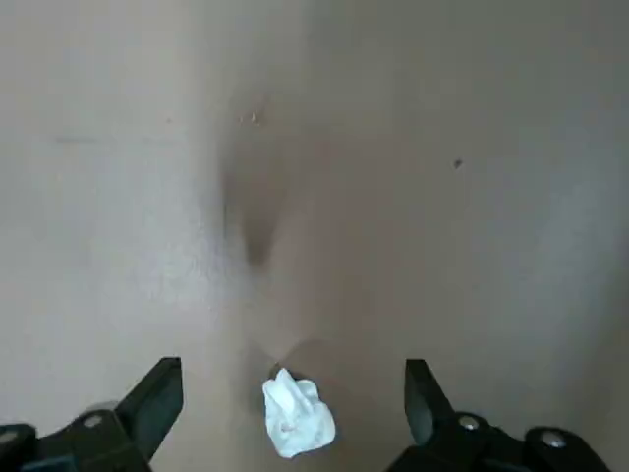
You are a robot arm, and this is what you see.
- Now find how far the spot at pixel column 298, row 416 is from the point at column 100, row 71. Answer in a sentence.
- The 3D distance between the point at column 100, row 71 and the spot at pixel column 298, row 416 comes to 198 mm.
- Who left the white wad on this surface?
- Can't tell from the photo.
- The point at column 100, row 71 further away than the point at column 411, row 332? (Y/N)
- N
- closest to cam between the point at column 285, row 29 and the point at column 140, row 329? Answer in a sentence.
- In this photo, of the point at column 285, row 29 and the point at column 140, row 329, the one closer to the camera is the point at column 285, row 29.
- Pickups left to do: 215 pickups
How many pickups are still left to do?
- 215 pickups
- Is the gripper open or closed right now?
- The gripper is open, with its two black jaws held apart.
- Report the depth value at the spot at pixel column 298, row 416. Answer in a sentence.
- The spot at pixel column 298, row 416 has a depth from the camera of 207 mm.
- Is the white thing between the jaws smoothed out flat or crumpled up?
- It is crumpled up into a small wad.
